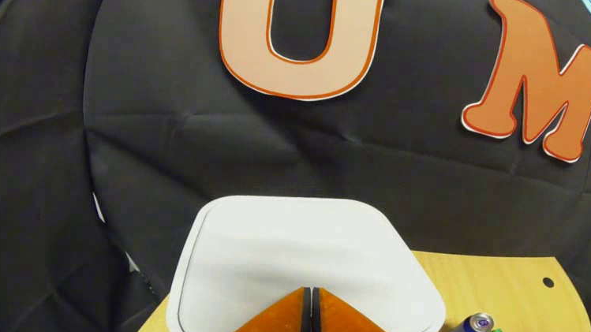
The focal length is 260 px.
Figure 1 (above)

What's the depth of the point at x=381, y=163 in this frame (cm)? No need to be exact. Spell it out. Forty-seven centimetres.
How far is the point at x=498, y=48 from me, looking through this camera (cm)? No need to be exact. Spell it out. Twenty-nine centimetres.
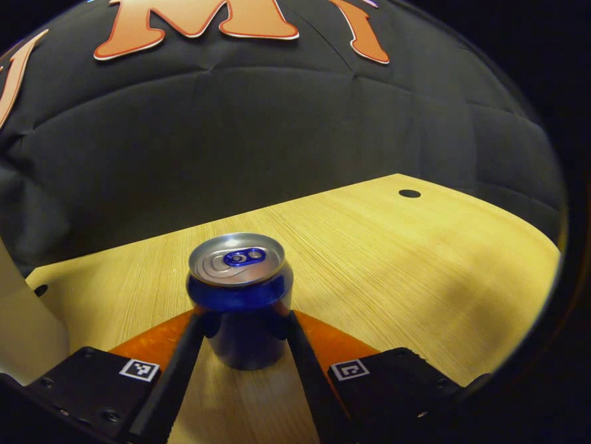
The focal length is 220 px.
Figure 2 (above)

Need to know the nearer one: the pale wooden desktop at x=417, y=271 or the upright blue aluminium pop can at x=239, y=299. The upright blue aluminium pop can.
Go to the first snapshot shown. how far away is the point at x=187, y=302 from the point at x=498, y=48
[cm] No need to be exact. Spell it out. Fifty-eight centimetres.
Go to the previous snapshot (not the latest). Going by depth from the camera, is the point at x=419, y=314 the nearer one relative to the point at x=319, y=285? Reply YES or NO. YES.
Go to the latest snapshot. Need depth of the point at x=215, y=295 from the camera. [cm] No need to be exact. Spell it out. Ten centimetres.
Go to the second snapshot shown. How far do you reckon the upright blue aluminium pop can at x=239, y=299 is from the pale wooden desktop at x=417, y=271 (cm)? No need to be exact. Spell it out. Twenty-five centimetres.
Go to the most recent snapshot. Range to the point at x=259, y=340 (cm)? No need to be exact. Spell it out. Eleven centimetres.
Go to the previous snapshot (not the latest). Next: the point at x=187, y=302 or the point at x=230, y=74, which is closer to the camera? The point at x=187, y=302.
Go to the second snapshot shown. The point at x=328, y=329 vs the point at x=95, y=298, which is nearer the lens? The point at x=328, y=329.
